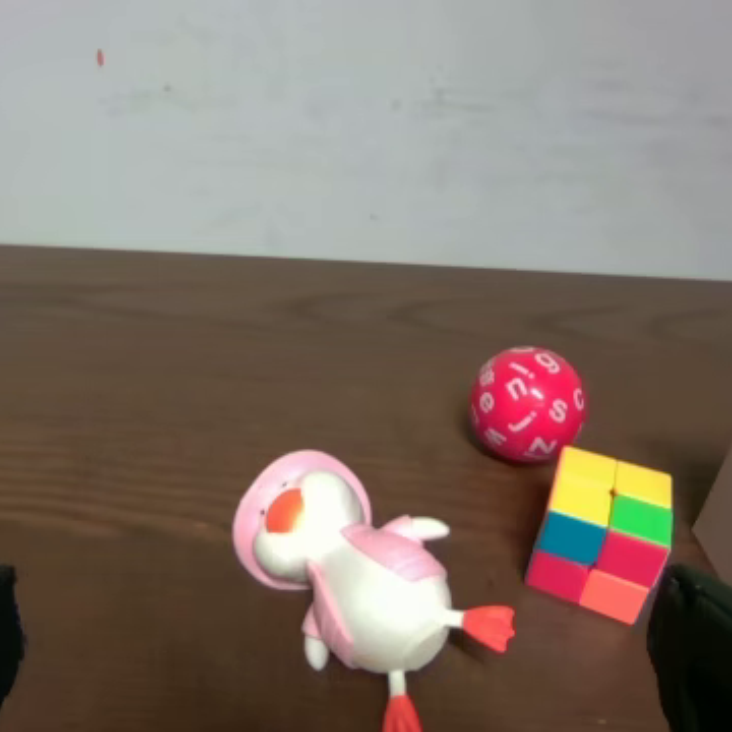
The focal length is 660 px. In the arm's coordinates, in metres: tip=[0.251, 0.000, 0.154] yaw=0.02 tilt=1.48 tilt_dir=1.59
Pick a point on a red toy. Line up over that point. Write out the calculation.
Red toy: at (527, 395)
Going straight down, the gripper lands: below the image
Gap right in the image ≈ 0.110 m
Gap up in the image ≈ 0.224 m
Image right, in the arm's axes = (cos(yaw), sin(yaw)) = (cos(0.02), sin(0.02)) = (1.000, 0.020)
Image up, in the arm's axes = (-sin(yaw), cos(yaw)) = (-0.020, 1.000)
Move = gap right · image right + gap up · image up = 0.110 · (1.000, 0.020) + 0.224 · (-0.020, 1.000) = (0.106, 0.226) m
Goal = tip + move = (0.251, 0.000) + (0.106, 0.226) = (0.357, 0.226) m
Distance to move = √(0.106² + 0.226²) = 0.250 m
Lined up already (within 0.02 m)? 0.250 ≥ 0.02, so no
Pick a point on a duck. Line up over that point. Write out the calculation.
Duck: at (383, 619)
Going straight down, the gripper lands: below the image
Gap right in the image ≈ 0.028 m
Gap up in the image ≈ 0.094 m
Image right, in the arm's axes = (cos(yaw), sin(yaw)) = (cos(0.02), sin(0.02)) = (1.000, 0.020)
Image up, in the arm's axes = (-sin(yaw), cos(yaw)) = (-0.020, 1.000)
Move = gap right · image right + gap up · image up = 0.028 · (1.000, 0.020) + 0.094 · (-0.020, 1.000) = (0.026, 0.095) m
Goal = tip + move = (0.251, 0.000) + (0.026, 0.095) = (0.277, 0.095) m
Distance to move = √(0.026² + 0.095²) = 0.098 m
Lined up already (within 0.02 m)? 0.098 ≥ 0.02, so no
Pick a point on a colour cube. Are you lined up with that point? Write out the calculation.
Colour cube: at (598, 558)
Going straight down, the gripper lands: below the image
Gap right in the image ≈ 0.123 m
Gap up in the image ≈ 0.133 m
Image right, in the arm's axes = (cos(yaw), sin(yaw)) = (cos(0.02), sin(0.02)) = (1.000, 0.020)
Image up, in the arm's axes = (-sin(yaw), cos(yaw)) = (-0.020, 1.000)
Move = gap right · image right + gap up · image up = 0.123 · (1.000, 0.020) + 0.133 · (-0.020, 1.000) = (0.120, 0.135) m
Goal = tip + move = (0.251, 0.000) + (0.120, 0.135) = (0.371, 0.135) m
Distance to move = √(0.120² + 0.135²) = 0.181 m
Lined up (within 0.02 m)? 0.181 ≥ 0.02, so no
